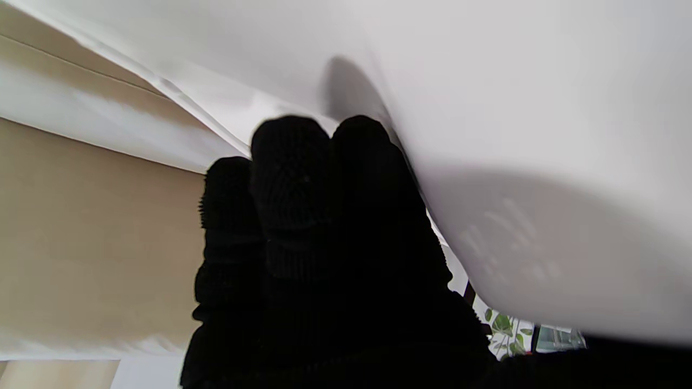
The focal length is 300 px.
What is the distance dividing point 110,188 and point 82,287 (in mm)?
102

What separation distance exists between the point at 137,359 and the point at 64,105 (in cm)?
27.1

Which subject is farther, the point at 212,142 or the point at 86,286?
the point at 212,142

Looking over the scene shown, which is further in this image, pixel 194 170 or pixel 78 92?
pixel 194 170

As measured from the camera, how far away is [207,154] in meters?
0.369

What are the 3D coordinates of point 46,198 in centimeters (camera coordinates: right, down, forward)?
(-29.1, 0.6, 27.6)

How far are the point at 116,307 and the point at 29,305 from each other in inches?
2.62

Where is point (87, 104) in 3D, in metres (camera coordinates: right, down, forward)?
(-0.260, -0.085, 0.285)

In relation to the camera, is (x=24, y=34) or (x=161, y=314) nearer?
(x=24, y=34)

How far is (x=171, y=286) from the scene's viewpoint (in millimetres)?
342

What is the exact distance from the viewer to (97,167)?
11.96 inches

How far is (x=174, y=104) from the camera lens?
338 mm

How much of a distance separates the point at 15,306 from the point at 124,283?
8.0 cm

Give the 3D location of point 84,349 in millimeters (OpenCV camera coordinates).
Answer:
(-268, 157, 289)

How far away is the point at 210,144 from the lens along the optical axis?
36.9 centimetres

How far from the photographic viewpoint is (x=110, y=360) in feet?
0.994

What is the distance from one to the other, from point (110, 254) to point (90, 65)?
7.58 inches

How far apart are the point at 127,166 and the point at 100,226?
0.068 meters

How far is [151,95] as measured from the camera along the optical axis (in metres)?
0.324

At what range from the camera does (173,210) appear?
35.0 centimetres

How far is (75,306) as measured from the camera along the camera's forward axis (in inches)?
11.28
